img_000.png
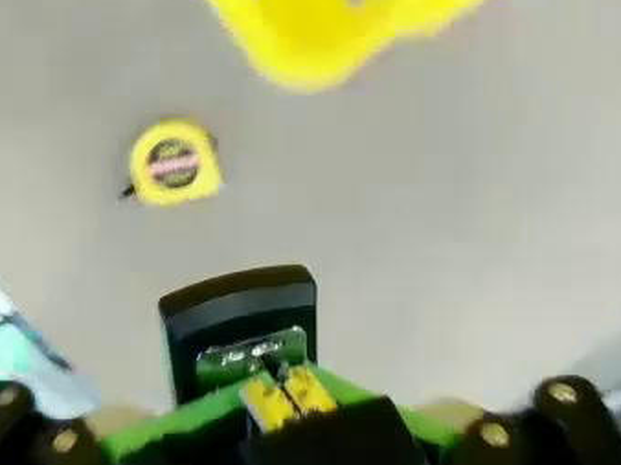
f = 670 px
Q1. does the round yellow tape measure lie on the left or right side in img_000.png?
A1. Left

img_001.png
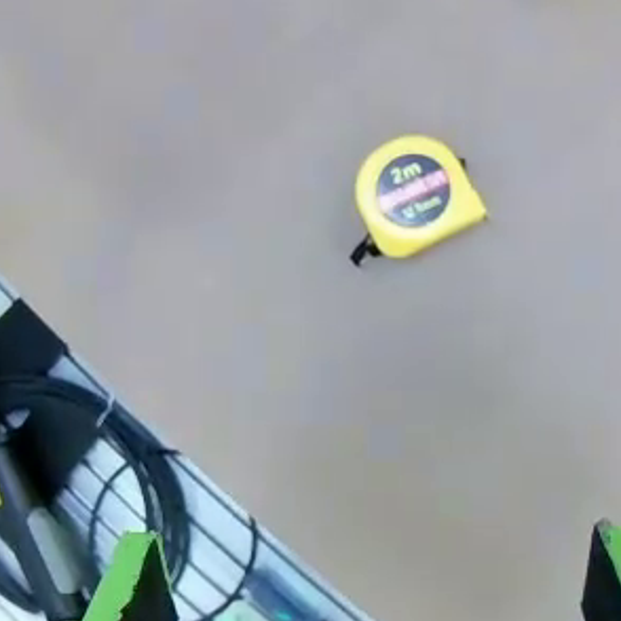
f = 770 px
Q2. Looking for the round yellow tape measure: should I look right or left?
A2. Right

